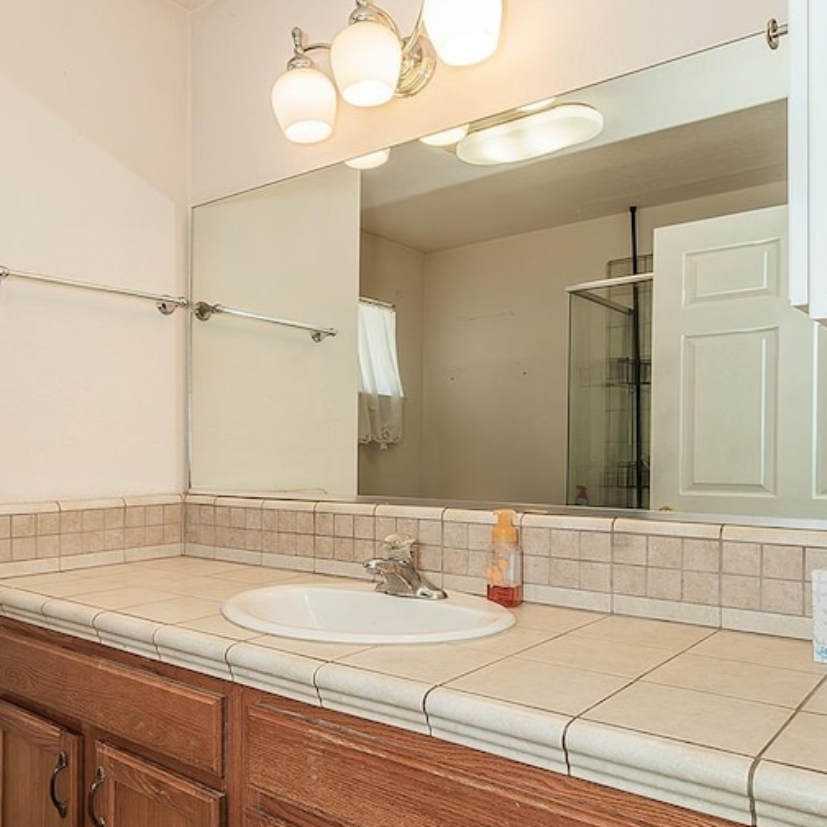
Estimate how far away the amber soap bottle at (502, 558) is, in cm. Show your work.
Edges: (505, 509), (505, 607)
Physical size ≈ 18.4 cm
Size in the image = 607 − 509 = 98 px
Focal length ≈ 810 px
Depth = focal length × physical size / size in the image = 810 × 18.4 / 98 = 152.1 cm
